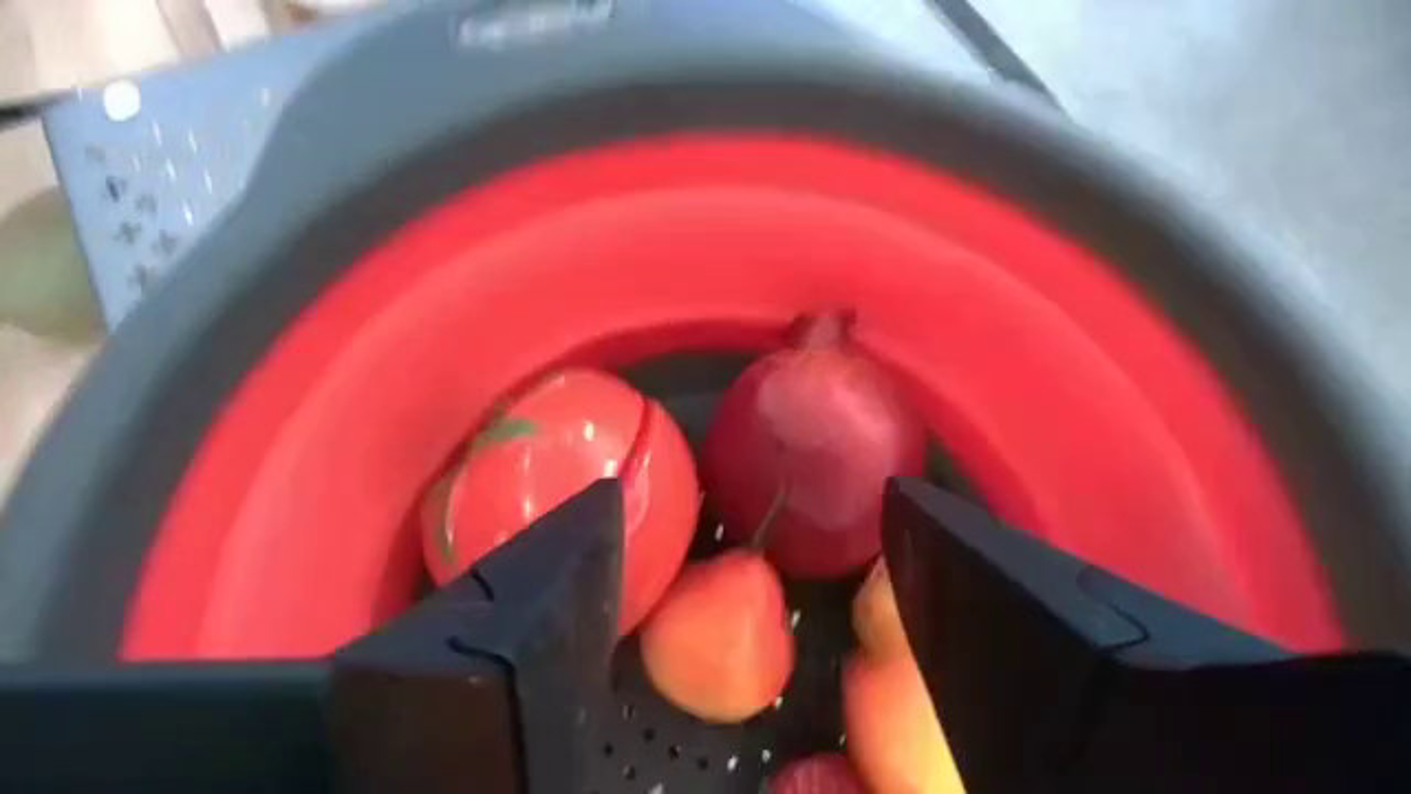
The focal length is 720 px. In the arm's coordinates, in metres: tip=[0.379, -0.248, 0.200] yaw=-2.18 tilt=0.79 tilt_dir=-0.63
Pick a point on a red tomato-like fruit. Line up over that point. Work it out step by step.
Red tomato-like fruit: pixel (580, 431)
Spot straight below the gripper: (749, 564)
Error right in the image ≈ -0.033 m
Error up in the image ≈ 0.021 m
Image right, in the arm's axes = (cos(yaw), sin(yaw)) = (cos(-2.18), sin(-2.18)) = (-0.572, -0.820)
Image up, in the arm's axes = (-sin(yaw), cos(yaw)) = (0.820, -0.572)
Move = error right × image right + error up × image up = -0.033 × (-0.572, -0.820) + 0.021 × (0.820, -0.572) = (0.036, 0.015) m
Goal = tip + move = (0.379, -0.248) + (0.036, 0.015) = (0.415, -0.233) m
Distance to move = √(0.036² + 0.015²) = 0.039 m
Lined up to begin with (within 0.02 m)? 0.039 ≥ 0.02, so no
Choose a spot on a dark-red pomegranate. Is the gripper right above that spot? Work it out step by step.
Dark-red pomegranate: pixel (816, 431)
Spot straight below the gripper: (749, 564)
Error right in the image ≈ 0.013 m
Error up in the image ≈ 0.022 m
Image right, in the arm's axes = (cos(yaw), sin(yaw)) = (cos(-2.18), sin(-2.18)) = (-0.572, -0.820)
Image up, in the arm's axes = (-sin(yaw), cos(yaw)) = (0.820, -0.572)
Move = error right × image right + error up × image up = 0.013 × (-0.572, -0.820) + 0.022 × (0.820, -0.572) = (0.011, -0.023) m
Goal = tip + move = (0.379, -0.248) + (0.011, -0.023) = (0.390, -0.271) m
Distance to move = √(0.011² + (-0.023)²) = 0.025 m
Lined up (within 0.02 m)? 0.025 ≥ 0.02, so no
